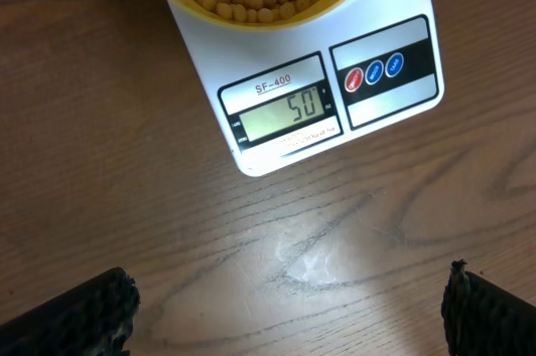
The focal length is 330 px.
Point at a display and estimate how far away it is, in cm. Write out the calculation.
Pixel: (295, 109)
Edge pixels: (244, 127), (320, 100)
Size in pixels = √((320 − 244)² + (127 − 100)²) = 81 px
True size ≈ 5.1 cm
Depth = focal length × true size ÷ size in pixels = 330 × 5.1 ÷ 81 = 20.8 cm
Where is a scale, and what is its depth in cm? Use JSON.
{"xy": [311, 83], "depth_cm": 20.4}
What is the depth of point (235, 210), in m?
0.23
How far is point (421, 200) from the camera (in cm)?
25.8
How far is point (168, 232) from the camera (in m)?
0.23
